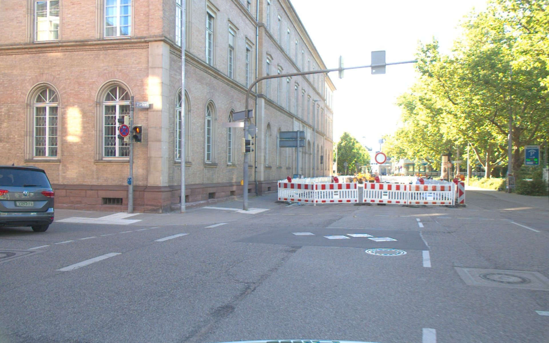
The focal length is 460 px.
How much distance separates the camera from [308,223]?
542 inches

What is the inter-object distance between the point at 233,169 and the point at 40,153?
9.24 meters

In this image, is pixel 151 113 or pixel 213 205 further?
pixel 213 205

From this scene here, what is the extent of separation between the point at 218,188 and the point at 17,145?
27.9 ft

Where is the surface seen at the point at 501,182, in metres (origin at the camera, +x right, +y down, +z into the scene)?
(19.86, 1.20, 41.25)

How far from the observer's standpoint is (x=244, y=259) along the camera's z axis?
7935mm

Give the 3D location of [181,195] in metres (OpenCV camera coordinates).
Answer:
(-3.80, 1.00, 18.04)

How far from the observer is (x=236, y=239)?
1009cm

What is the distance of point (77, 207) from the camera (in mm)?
17094

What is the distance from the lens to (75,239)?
10.1m

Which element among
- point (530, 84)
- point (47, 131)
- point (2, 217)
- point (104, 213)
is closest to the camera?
point (2, 217)

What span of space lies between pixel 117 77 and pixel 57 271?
11155mm

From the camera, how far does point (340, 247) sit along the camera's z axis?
29.8 ft

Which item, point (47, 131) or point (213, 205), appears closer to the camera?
point (47, 131)

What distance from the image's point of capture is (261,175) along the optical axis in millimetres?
28504

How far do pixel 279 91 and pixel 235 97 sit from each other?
1014 centimetres

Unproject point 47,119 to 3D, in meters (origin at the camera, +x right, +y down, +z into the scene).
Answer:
(-8.86, -1.82, 17.71)

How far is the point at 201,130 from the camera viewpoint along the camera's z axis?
2000cm

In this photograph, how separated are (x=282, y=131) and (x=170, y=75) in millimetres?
15781

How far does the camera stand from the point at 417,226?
12878 millimetres

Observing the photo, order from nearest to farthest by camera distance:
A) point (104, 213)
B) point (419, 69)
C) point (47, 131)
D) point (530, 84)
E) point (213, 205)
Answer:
point (104, 213)
point (47, 131)
point (213, 205)
point (530, 84)
point (419, 69)

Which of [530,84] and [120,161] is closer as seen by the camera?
[120,161]

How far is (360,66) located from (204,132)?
7.23 m
